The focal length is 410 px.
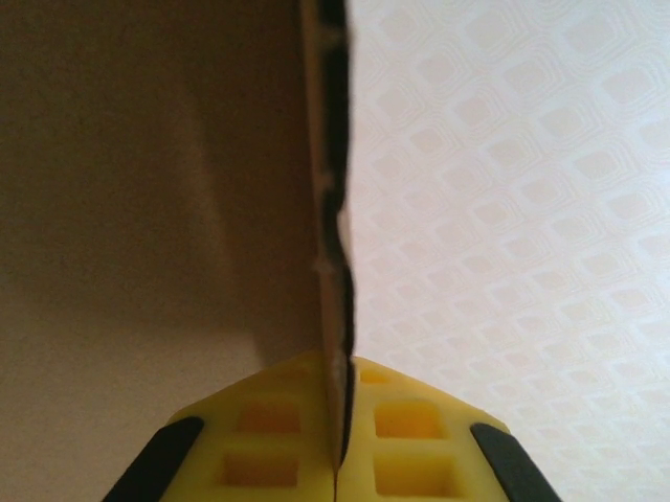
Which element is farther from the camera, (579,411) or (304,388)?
(579,411)

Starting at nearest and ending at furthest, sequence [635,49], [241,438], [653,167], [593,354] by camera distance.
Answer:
[241,438] → [635,49] → [653,167] → [593,354]

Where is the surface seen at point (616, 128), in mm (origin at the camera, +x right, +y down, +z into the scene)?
(223, -96, 320)

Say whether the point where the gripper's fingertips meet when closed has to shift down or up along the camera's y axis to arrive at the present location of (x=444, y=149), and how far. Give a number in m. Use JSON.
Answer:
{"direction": "up", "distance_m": 0.123}

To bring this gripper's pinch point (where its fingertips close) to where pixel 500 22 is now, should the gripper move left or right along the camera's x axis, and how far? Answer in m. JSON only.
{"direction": "right", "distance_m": 0.127}

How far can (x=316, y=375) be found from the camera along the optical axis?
0.261 feet

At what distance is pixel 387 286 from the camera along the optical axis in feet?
1.65

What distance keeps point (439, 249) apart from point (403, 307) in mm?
104

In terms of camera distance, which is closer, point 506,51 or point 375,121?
point 506,51

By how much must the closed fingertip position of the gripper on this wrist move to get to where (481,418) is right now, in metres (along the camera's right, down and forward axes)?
(0.023, -0.003, -0.030)

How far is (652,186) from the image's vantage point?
0.33m

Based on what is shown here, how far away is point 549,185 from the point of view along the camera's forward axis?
0.36 m

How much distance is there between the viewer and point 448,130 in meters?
0.37

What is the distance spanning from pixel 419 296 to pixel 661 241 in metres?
0.24

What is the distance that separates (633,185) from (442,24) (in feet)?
0.68

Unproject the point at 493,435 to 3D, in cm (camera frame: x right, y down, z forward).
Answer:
(2.4, 2.8, 6.1)

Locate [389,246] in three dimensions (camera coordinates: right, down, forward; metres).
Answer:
(0.064, -0.003, 0.468)

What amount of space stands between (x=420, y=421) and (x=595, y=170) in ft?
1.16

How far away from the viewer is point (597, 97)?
0.31 metres

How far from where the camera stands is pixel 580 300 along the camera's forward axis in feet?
1.36

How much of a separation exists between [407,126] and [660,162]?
20.4 centimetres

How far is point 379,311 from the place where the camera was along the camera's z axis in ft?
1.75

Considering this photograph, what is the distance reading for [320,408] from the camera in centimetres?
6.8

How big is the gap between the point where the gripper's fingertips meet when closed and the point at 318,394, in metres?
0.02

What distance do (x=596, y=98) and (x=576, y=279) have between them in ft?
0.58

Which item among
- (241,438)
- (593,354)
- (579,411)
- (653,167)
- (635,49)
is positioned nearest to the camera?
(241,438)

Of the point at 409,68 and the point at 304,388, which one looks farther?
the point at 409,68
